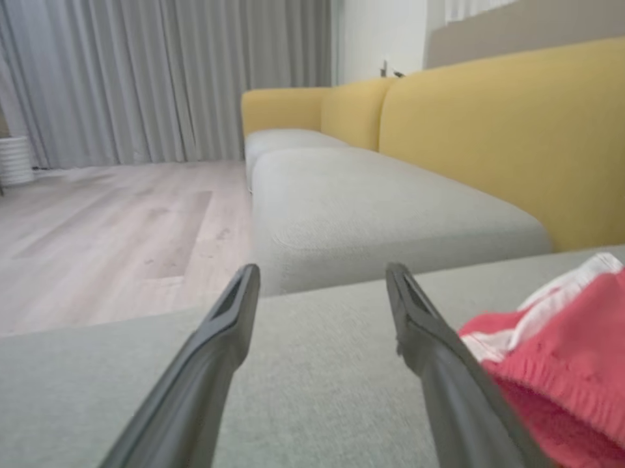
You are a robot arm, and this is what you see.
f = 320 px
How far away does point [238, 159] sit from the point where this was shot? Use m. Digits only.
Answer: 3.33
For the log: distance between point [605, 26] and the mustard-yellow upholstered backrest near [555, 142]? Use m. Digits only.
Answer: 0.48
Between point [41, 195] and point [275, 114], how far is it? Use m. Digits only.
Answer: 1.79
